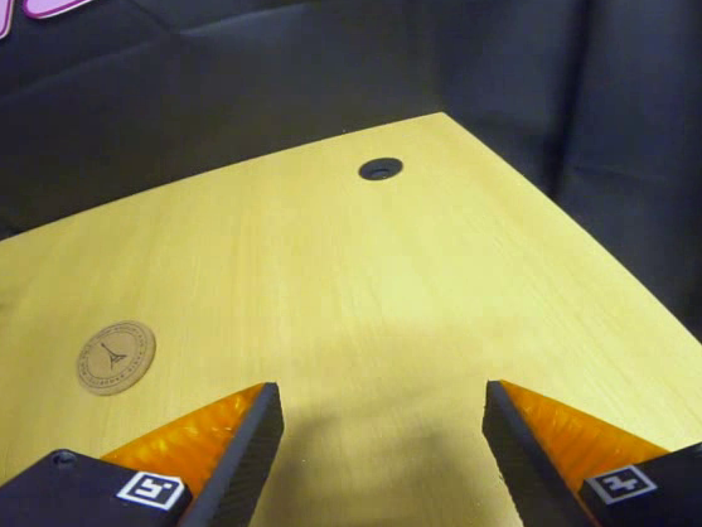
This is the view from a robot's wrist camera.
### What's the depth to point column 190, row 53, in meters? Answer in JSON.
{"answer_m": 0.407}

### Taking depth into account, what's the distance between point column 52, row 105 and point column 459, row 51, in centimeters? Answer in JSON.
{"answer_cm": 57.2}

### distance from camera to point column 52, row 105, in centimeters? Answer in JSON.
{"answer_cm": 39.4}

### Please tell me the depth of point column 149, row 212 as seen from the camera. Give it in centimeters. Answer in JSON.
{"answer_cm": 50.1}

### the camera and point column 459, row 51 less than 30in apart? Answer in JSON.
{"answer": true}

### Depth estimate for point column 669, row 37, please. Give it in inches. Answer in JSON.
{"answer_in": 11.1}

